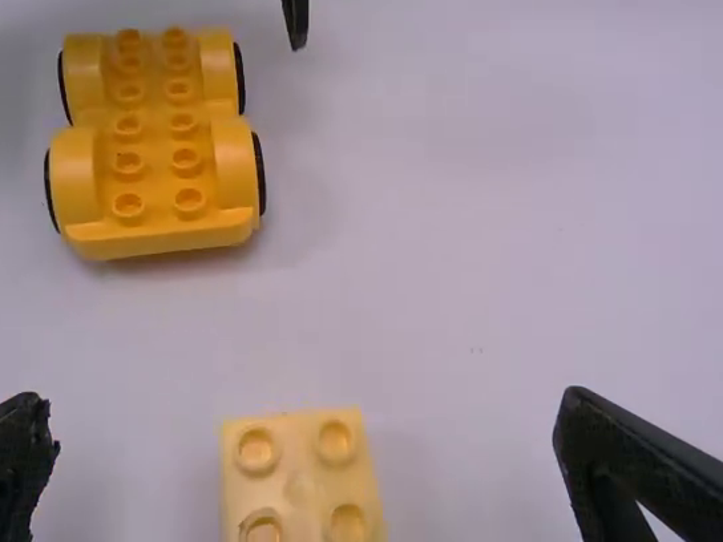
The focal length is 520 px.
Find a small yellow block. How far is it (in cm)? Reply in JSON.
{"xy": [301, 482], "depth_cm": 10.5}
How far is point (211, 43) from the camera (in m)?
0.179
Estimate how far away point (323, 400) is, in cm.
13.9
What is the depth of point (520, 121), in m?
0.219
